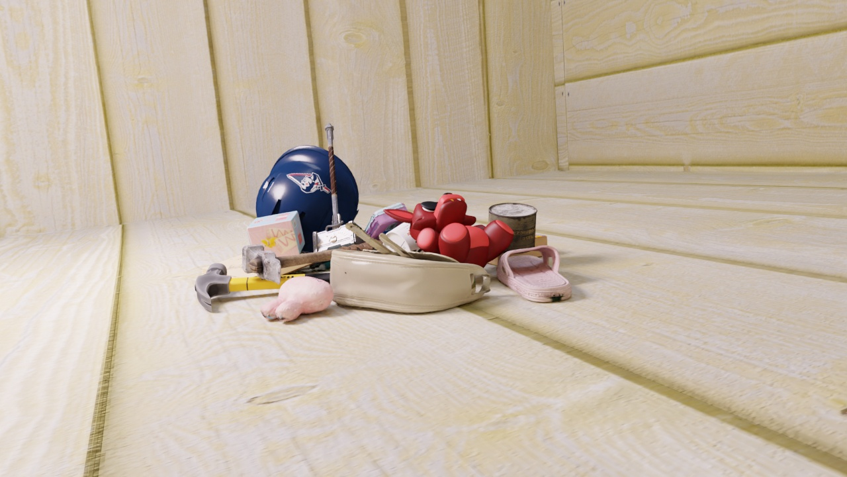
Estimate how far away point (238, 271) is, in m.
1.274
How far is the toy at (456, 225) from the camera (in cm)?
108.1
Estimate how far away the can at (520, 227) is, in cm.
114.0
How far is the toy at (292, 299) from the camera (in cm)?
94.0
